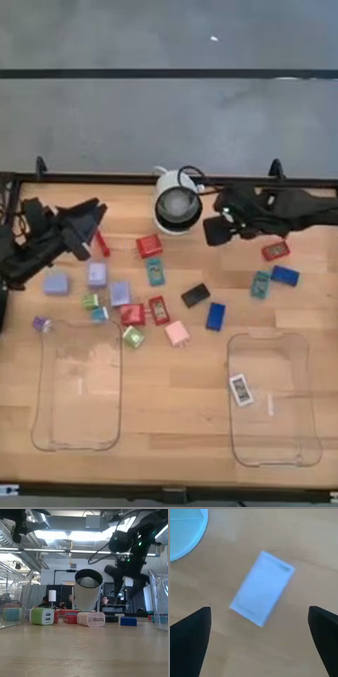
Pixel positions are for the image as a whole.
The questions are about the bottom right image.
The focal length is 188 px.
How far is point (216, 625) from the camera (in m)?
0.188
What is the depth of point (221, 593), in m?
0.192
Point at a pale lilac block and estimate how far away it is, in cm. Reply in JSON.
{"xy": [262, 588], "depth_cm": 17.3}
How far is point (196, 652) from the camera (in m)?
0.083
